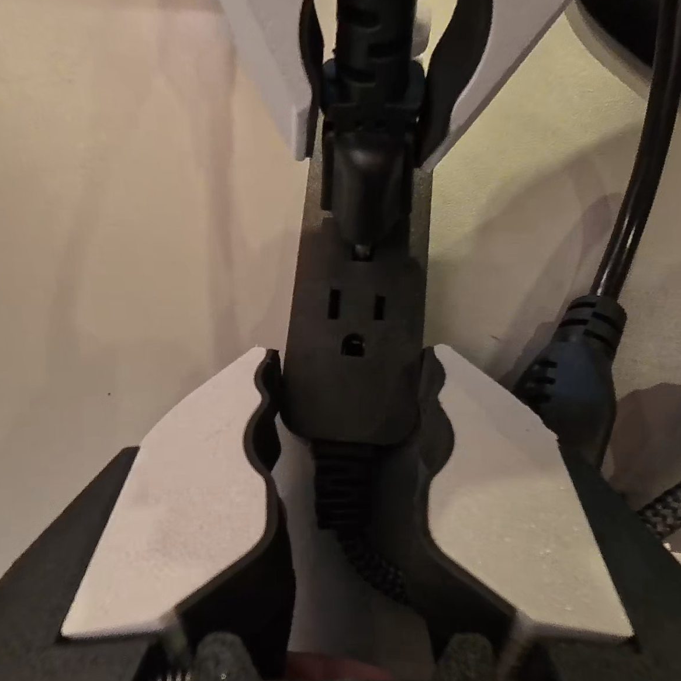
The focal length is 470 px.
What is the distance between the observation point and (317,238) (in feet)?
0.47

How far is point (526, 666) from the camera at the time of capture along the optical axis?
2.26 inches

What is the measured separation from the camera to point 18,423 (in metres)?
0.15

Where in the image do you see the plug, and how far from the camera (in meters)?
[365, 178], 0.114 meters

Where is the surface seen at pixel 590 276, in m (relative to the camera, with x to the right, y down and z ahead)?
(0.085, -0.020, 0.162)

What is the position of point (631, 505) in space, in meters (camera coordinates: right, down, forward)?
(0.088, 0.051, 0.136)

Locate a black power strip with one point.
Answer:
(355, 284)

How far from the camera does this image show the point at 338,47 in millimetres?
100

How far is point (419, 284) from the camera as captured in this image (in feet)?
0.45

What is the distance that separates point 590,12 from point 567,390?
0.16 meters

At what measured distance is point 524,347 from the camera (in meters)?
0.15

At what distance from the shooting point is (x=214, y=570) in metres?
0.07

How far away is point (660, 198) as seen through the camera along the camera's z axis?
170 millimetres

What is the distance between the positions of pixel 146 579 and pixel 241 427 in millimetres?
35
